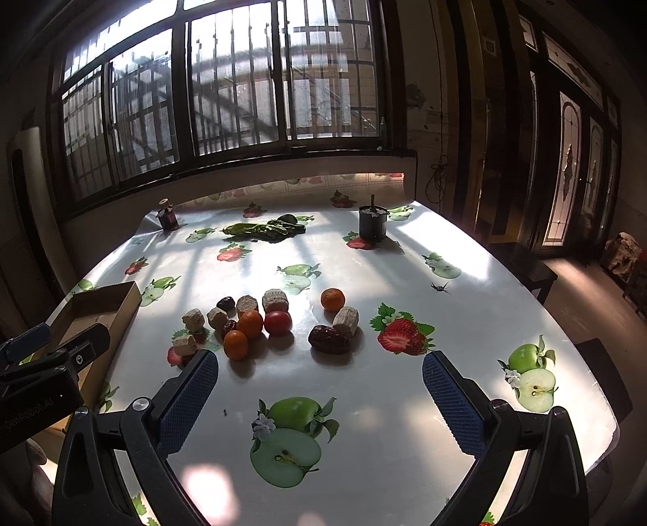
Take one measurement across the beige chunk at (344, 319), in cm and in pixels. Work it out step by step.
True size: about 2.9 cm
Edges: (336, 314), (358, 327)
Size in the image = sqrt((358 - 336)^2 + (327 - 314)^2) = 26 px
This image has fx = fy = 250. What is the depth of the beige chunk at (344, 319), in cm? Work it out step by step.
Depth = focal length * true size / size in the image = 250 * 2.9 / 26 = 27.9 cm
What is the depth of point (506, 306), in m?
0.277
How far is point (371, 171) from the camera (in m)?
1.303
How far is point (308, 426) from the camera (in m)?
0.194
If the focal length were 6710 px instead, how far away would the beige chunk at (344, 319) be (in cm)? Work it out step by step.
Depth = focal length * true size / size in the image = 6710 * 2.9 / 26 = 748.4 cm
